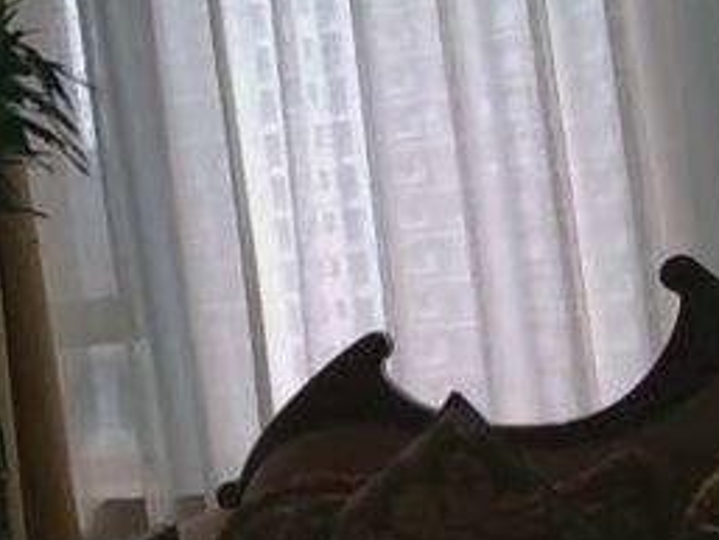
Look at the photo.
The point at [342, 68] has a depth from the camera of eight feet.
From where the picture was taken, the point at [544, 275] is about eight feet away.
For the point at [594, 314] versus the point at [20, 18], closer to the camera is the point at [594, 314].
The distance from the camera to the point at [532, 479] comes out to five feet.
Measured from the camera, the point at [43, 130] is eight feet away.
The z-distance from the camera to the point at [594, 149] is eight feet.
